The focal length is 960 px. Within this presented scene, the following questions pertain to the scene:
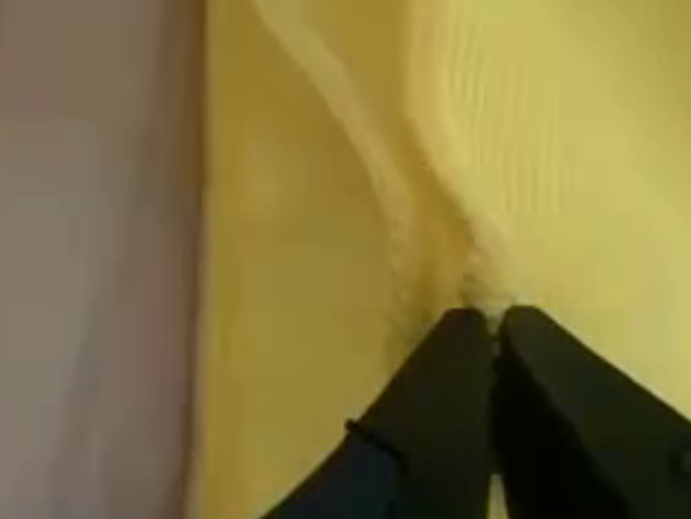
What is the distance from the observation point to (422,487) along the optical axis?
6.6 cm

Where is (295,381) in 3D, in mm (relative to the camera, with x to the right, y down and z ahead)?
(-7, 17, 143)

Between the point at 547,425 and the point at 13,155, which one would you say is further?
the point at 13,155

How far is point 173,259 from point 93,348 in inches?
0.73

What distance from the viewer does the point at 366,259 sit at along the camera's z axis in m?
0.149

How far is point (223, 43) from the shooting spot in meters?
0.165

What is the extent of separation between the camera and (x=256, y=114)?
15.8 centimetres

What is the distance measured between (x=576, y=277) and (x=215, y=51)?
0.072 m

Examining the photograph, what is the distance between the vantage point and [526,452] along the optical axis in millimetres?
87

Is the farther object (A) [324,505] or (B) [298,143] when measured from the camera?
(B) [298,143]

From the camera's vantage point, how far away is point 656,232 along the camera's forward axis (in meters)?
0.153

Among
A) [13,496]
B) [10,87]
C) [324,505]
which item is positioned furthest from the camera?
[10,87]

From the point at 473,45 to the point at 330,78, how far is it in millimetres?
22

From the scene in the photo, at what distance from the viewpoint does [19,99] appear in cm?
15.0

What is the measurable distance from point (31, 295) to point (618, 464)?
9.6 centimetres

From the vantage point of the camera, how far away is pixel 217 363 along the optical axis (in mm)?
144

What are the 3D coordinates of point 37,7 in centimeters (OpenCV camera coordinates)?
(-5.0, -4.1, 15.7)

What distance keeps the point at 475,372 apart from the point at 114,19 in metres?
0.103

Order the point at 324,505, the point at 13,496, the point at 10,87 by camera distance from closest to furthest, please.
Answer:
the point at 324,505, the point at 13,496, the point at 10,87

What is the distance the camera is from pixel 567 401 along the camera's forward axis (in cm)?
8.0

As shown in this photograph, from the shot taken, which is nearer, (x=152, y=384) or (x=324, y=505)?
(x=324, y=505)

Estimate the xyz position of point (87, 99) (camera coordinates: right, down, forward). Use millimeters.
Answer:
(-41, -26, 154)

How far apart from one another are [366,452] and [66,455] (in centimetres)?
7.5
